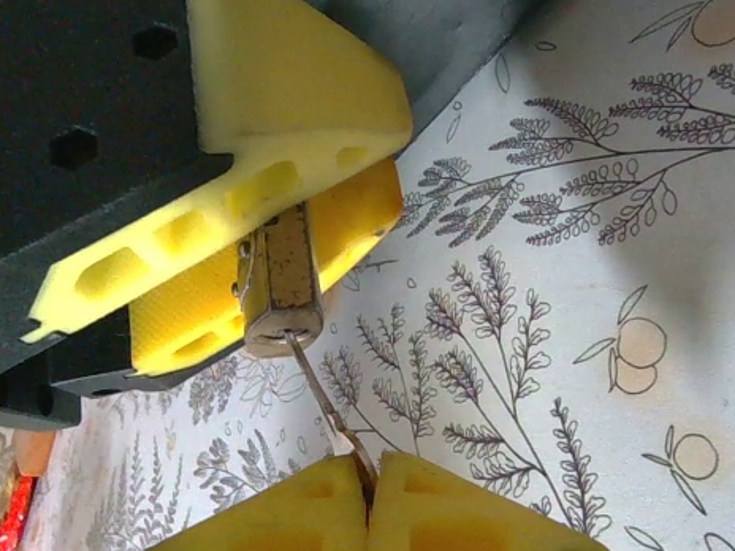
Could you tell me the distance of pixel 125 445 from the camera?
34.6 centimetres

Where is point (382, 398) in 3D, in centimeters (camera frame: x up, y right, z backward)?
(-3.2, 0.4, -16.5)

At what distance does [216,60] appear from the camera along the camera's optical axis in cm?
7.7

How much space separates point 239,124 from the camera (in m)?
0.075

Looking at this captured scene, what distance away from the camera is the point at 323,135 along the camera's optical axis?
0.274 feet

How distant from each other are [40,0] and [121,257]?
0.116 ft

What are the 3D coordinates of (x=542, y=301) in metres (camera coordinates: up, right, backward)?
(-0.005, 0.036, -0.129)

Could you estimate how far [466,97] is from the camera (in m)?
0.167

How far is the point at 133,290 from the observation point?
0.090m

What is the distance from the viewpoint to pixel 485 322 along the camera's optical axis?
0.141 m

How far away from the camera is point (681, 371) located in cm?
10.2

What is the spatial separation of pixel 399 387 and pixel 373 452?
0.019 m

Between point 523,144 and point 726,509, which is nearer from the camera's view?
point 726,509

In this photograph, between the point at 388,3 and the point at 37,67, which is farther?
the point at 388,3

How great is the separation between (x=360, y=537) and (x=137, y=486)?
0.281 meters

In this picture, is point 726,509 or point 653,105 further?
point 653,105

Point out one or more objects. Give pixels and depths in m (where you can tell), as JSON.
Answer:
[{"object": "tiny brass-coloured padlock", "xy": [278, 290], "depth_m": 0.093}, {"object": "thin silvery key", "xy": [325, 404]}]
